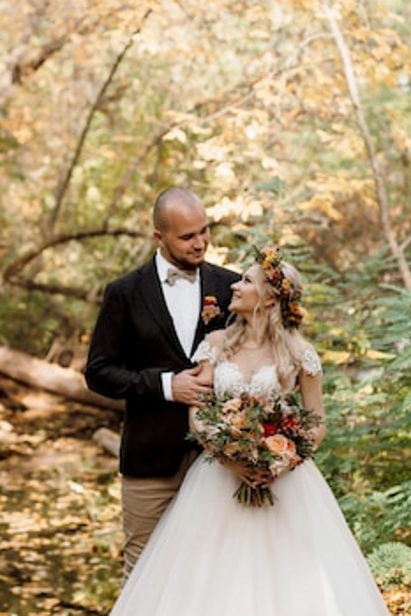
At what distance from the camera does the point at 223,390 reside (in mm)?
4668

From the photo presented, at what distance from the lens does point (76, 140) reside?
1950 cm

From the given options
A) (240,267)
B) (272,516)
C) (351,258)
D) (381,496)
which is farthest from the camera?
(351,258)

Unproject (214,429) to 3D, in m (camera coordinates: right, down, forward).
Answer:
(0.03, 0.47, 4.53)

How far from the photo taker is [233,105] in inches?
465

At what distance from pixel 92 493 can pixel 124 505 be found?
27.1ft

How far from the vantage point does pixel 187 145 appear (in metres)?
18.5

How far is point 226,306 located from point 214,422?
80cm

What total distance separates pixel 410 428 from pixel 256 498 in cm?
402

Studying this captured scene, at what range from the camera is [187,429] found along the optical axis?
16.5 ft

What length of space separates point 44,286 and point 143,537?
14137 millimetres

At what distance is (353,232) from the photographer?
60.9 feet

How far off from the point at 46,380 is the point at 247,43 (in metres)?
6.12

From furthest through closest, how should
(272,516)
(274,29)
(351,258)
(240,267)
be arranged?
(351,258) > (274,29) > (240,267) > (272,516)

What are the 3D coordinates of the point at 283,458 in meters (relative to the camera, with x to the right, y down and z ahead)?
(0.29, 0.56, 4.45)

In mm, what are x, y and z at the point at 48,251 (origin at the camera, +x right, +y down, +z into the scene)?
(-2670, -959, 20172)

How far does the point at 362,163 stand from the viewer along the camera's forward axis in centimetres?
1616

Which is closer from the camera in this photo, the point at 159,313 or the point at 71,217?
the point at 159,313

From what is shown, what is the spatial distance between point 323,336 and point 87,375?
4.23 meters

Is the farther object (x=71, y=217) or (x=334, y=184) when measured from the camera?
(x=71, y=217)

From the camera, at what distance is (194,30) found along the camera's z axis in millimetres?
16225

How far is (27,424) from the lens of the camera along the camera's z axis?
1807 centimetres

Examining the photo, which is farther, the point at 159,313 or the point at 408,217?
the point at 408,217
